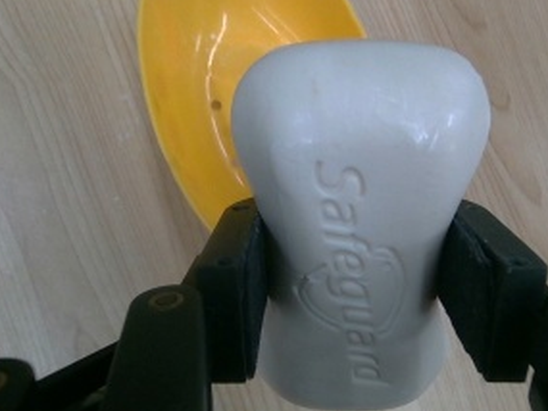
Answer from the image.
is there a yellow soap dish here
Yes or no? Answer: Yes.
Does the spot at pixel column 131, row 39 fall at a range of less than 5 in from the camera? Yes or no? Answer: No.
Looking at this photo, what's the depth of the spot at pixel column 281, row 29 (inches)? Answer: 7.3 in.
